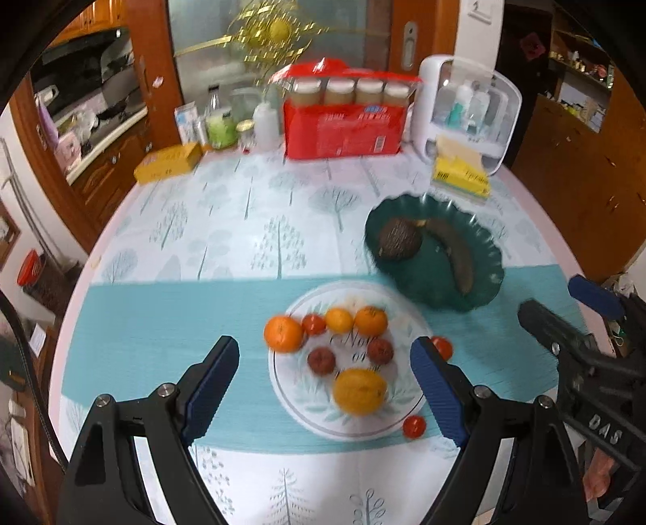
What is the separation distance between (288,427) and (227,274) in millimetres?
227

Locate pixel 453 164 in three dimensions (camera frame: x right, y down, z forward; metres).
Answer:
(0.279, -0.230, 0.437)

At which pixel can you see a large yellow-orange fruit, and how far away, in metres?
(359, 392), 0.208 metres

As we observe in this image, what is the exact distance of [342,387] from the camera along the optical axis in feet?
0.71

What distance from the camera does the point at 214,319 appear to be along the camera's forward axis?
303mm

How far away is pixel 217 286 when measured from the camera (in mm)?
334

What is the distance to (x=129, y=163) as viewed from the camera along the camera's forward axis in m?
1.18

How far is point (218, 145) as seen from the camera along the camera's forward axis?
55.4 cm

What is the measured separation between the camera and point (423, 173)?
0.52 m

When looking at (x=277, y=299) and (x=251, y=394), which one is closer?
(x=251, y=394)

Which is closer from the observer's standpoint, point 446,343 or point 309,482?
point 309,482

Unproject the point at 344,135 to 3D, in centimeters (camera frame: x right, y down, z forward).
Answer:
(4.9, -30.1, 48.0)

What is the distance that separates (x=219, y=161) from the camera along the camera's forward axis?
0.55 metres

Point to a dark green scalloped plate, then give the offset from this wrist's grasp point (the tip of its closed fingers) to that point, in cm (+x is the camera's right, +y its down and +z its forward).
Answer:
[485, 259], offset (27.0, -5.9, 21.5)

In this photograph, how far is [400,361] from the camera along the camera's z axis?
0.894 ft

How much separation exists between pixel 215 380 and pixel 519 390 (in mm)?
366

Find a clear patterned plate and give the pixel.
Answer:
(307,404)

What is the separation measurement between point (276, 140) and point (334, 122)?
185 millimetres

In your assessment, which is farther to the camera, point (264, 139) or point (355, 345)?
point (264, 139)

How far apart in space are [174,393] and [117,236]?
0.54 metres
